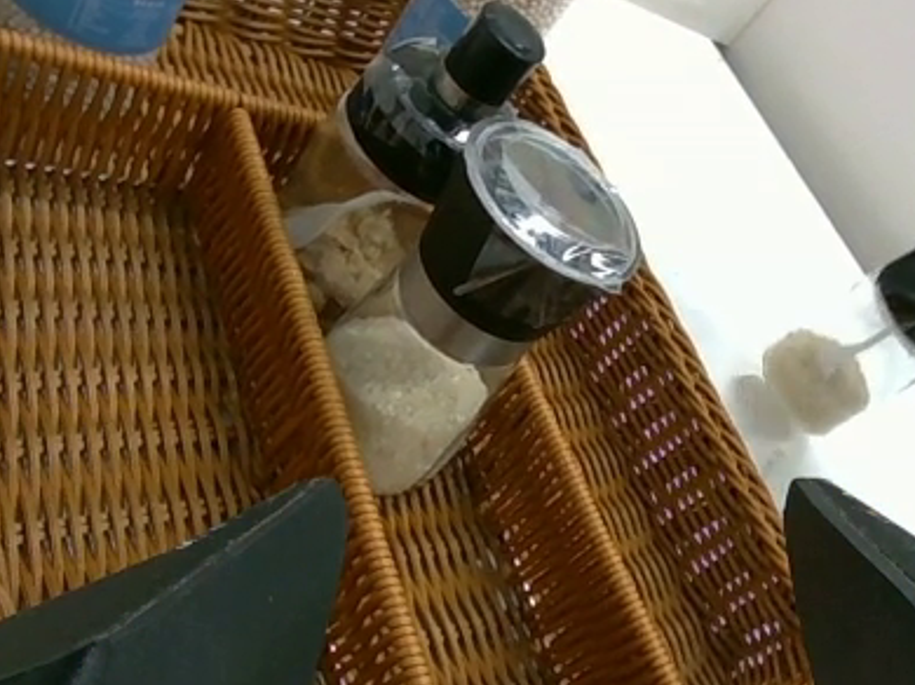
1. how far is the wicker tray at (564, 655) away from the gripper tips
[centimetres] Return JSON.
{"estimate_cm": 19.3}
